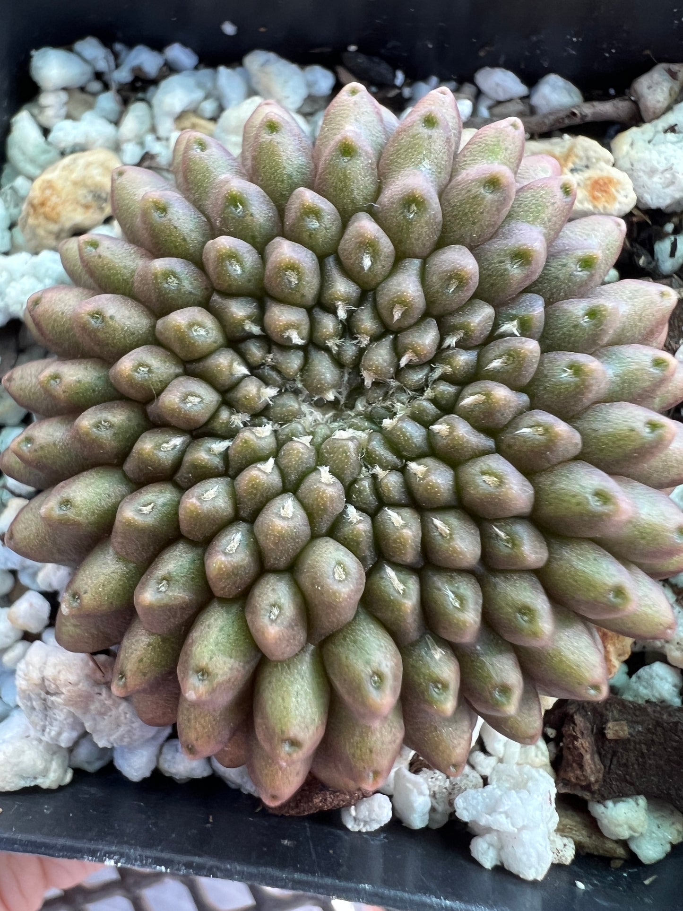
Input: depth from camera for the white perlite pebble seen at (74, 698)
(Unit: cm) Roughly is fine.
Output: 9 centimeters
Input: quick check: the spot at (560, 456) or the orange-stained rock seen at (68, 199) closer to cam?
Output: the spot at (560, 456)
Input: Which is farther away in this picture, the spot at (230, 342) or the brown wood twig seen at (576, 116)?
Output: the brown wood twig seen at (576, 116)
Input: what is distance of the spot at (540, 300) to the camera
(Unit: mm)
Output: 80 millimeters
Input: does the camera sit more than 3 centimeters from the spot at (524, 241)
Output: yes
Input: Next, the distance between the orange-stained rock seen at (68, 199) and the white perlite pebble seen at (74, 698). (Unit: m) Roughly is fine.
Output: 0.05 meters
